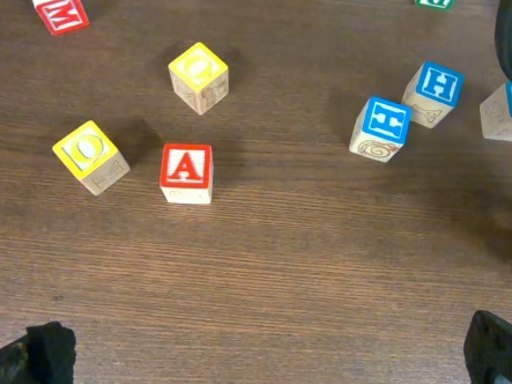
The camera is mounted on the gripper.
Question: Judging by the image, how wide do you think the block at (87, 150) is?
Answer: ~1.6 inches

